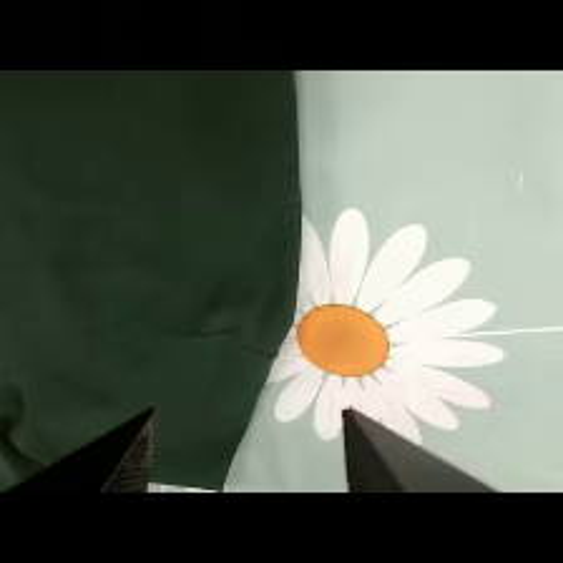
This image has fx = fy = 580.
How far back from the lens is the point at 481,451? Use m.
0.258 metres
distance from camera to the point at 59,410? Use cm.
33.7 centimetres
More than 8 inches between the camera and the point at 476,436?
Yes
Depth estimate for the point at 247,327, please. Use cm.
25.4 centimetres
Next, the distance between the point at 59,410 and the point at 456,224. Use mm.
244 millimetres
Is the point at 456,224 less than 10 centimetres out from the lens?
No
